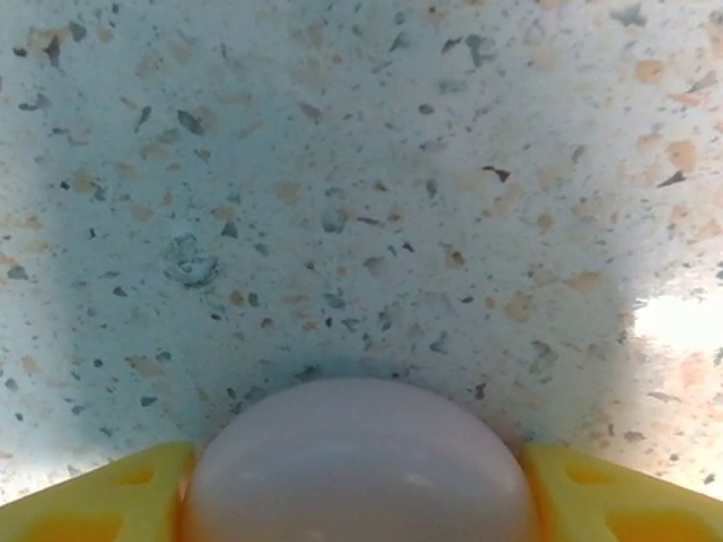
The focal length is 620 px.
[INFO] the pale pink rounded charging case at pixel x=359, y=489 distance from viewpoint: 7.4 cm.
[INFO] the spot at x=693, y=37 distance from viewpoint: 7.0 cm.
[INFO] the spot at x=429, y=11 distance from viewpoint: 7.0 cm.
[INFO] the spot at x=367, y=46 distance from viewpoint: 7.2 cm.
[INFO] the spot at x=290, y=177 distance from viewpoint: 7.9 cm.
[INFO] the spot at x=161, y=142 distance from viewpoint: 7.8 cm.
